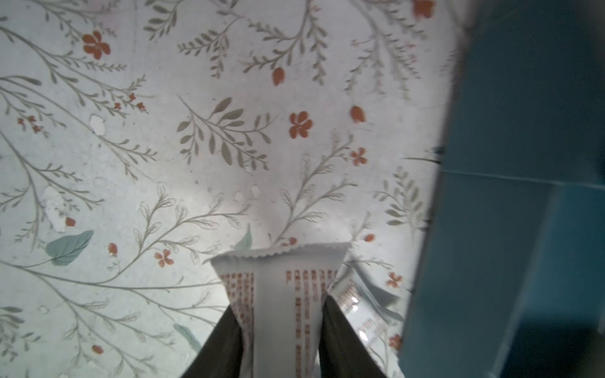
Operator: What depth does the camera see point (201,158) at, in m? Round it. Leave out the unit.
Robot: 0.13
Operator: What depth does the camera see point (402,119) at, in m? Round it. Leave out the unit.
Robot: 0.14
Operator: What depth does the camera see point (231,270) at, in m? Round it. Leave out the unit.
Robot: 0.08
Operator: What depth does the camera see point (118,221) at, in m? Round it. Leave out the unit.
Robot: 0.14
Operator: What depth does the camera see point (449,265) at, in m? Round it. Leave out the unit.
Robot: 0.13
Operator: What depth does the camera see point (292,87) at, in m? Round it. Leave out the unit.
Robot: 0.13
